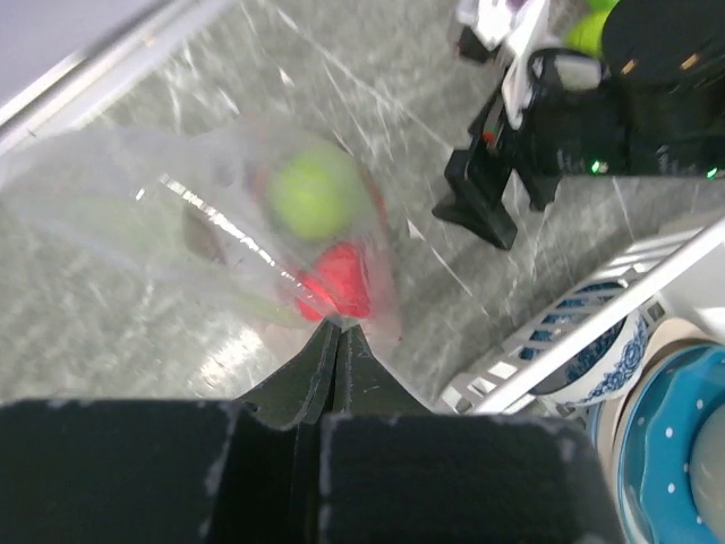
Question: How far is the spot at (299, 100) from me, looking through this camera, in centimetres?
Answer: Approximately 43.4 centimetres.

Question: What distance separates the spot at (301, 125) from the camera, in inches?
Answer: Approximately 17.1 inches.

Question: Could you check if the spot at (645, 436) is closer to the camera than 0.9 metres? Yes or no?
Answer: Yes.

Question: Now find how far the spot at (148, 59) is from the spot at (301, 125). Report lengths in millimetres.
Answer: Approximately 164 millimetres.

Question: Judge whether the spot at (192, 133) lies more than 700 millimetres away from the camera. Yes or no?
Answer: No.

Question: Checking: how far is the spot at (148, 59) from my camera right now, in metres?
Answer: Approximately 0.431 metres.

